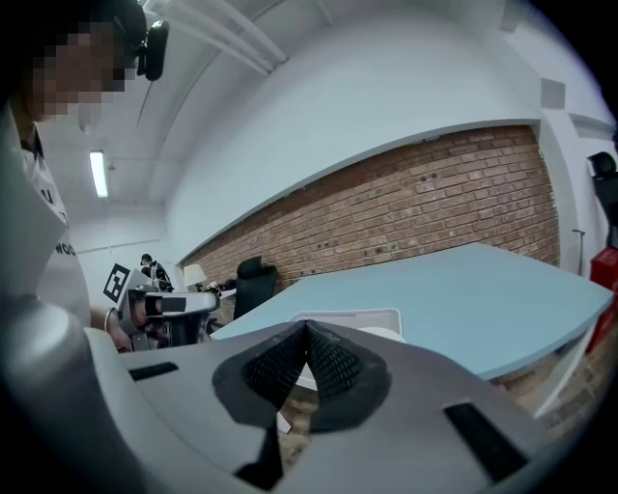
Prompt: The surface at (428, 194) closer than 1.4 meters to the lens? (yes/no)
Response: yes

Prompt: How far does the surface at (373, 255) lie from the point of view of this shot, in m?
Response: The surface at (373, 255) sits about 0.919 meters away.

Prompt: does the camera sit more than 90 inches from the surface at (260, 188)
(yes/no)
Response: no

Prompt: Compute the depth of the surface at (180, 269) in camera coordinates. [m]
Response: It's roughly 2.860 meters from the lens.

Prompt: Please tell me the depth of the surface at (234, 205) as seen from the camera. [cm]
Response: Close to 130.8 centimeters.

